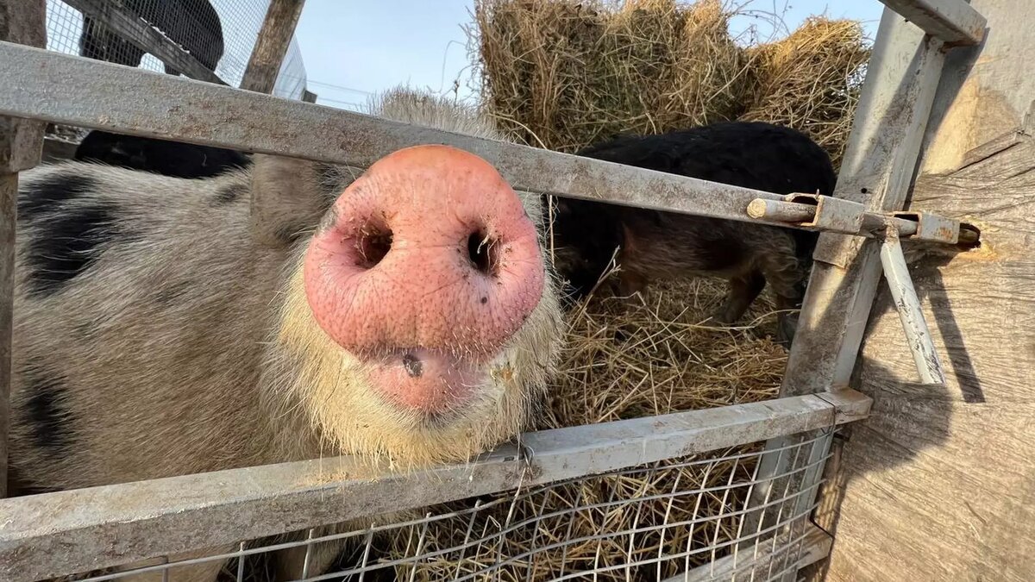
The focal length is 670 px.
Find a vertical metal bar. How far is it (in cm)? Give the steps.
Position in the image: (910, 309)
Edge pixels: (889, 229), (932, 382)
Span in the image = sqrt((932 - 889)**2 + (382 - 229)**2) = 159 px
Physical span ~ 14.6 cm
Depth = focal length * physical span / span in the image = 670 * 14.6 / 159 = 61.5 cm
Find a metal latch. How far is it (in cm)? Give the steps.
Position in the image: (889, 252)
Edge pixels: (792, 194), (943, 372)
Span in the image = sqrt((943 - 792)**2 + (372 - 194)**2) = 233 px
Physical span ~ 21.3 cm
Depth = focal length * physical span / span in the image = 670 * 21.3 / 233 = 61.2 cm
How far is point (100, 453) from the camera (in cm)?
72.9
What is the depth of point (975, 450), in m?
0.680
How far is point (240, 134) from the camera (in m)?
0.388
